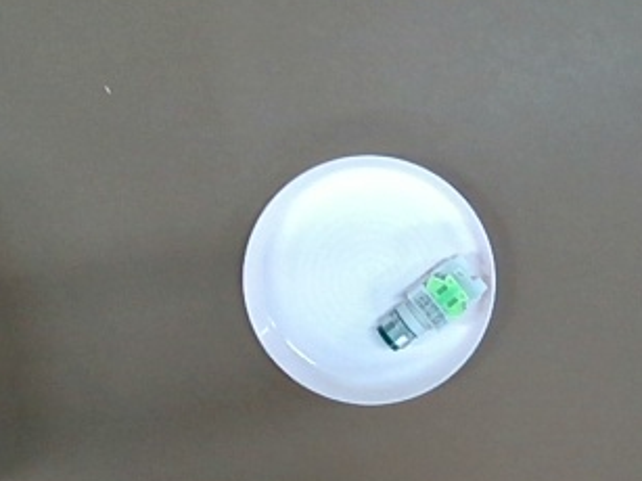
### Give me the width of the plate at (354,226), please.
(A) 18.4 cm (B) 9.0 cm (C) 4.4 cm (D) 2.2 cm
A

